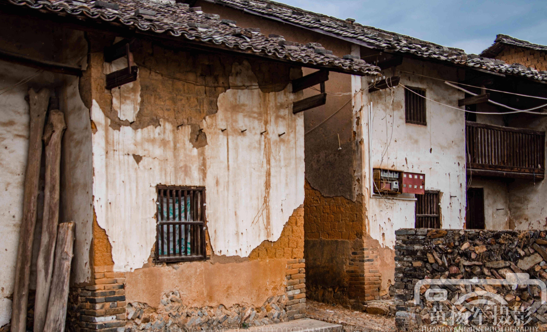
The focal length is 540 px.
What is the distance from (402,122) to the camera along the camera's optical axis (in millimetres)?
11252

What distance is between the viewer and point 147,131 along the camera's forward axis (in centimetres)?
740

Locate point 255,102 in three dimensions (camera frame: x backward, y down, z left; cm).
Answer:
(-855, -101, 29)

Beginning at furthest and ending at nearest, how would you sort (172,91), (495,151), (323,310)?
(495,151)
(323,310)
(172,91)

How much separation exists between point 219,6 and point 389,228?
19.6 ft

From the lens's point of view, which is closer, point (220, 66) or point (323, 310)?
point (220, 66)

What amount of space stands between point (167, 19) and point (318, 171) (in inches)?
207

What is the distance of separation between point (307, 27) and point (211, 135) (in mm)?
4453

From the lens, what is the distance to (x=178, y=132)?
303 inches

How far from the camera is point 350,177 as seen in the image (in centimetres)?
1067

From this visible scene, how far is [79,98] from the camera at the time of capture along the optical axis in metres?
7.12

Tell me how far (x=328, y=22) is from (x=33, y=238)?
294 inches

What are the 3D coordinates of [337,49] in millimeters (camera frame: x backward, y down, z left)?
(-11367, -2436, -1349)

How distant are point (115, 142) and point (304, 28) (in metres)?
5.76

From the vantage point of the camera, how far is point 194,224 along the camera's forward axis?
773 cm

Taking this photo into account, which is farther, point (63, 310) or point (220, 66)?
point (220, 66)

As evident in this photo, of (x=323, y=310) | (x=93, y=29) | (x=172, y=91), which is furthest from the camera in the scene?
(x=323, y=310)

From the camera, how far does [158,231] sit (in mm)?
7386

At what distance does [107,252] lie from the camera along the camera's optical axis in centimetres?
685

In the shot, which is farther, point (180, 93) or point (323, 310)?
point (323, 310)

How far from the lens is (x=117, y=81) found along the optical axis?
22.9 feet

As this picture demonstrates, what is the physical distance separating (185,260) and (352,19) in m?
7.99

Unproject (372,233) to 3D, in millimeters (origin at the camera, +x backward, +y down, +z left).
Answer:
(-10502, 1305, -1911)
